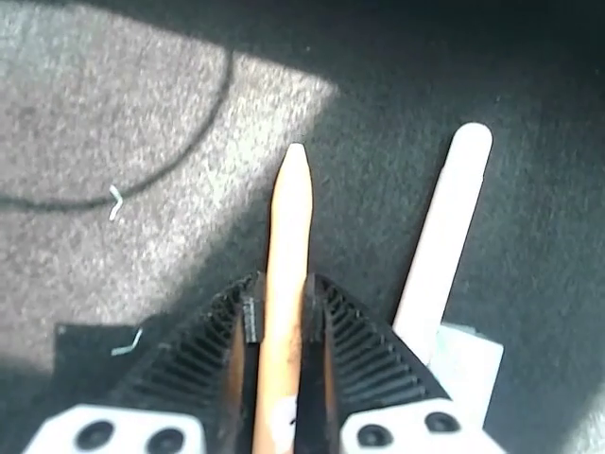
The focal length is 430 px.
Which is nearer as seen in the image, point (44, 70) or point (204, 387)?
point (204, 387)

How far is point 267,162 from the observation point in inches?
5.44

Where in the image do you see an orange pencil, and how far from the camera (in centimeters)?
(291,218), 13.1 centimeters

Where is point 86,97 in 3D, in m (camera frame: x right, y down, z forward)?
(-0.071, -0.040, 0.132)

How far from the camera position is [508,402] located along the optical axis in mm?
140

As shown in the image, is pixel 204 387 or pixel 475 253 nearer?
pixel 204 387

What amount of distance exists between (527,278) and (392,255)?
0.047m

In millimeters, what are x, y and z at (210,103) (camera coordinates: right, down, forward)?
(-33, -39, 134)

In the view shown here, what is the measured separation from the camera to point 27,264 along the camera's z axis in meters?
0.125

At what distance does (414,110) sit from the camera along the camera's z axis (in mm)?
146

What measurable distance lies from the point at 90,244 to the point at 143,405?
6.4 cm

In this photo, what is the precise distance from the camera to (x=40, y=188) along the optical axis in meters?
0.127

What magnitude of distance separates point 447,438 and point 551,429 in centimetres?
9.4

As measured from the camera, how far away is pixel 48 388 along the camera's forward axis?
4.83 inches

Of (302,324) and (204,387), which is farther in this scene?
(302,324)

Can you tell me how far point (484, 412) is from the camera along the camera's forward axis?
0.136 metres

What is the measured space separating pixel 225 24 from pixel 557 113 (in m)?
0.120

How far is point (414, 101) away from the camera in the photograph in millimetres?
147
